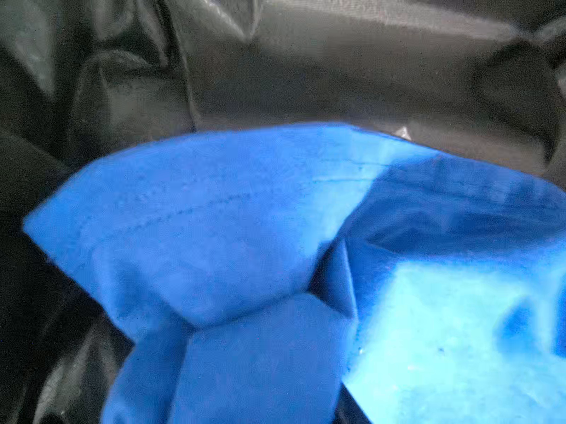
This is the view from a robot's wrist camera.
I'd like the distance from the camera to the spot at pixel (506,110). Use inches. Round it. Don't use digits.
Answer:
six inches
Need to know how much deeper the spot at pixel (542,78) is than the spot at pixel (414,346). Use inches. Round it. Don't use digits.
Answer:
three inches
How much farther from the viewer is the spot at pixel (532,393) than the spot at pixel (30,190), in inches? Round it. Don't use digits.
Answer:
one inch
How far back from the lens is the spot at pixel (187,371), in inches? Round it. Don't use digits.
Answer:
two inches
In this picture, how far from the camera is the spot at pixel (459,168), in inches? Round it. Don't use digits.
Answer:
four inches
I'm wondering how far the spot at pixel (532,393) is from the spot at pixel (30,190). Use inches. Round it. Don't use digits.
Answer:
seven inches
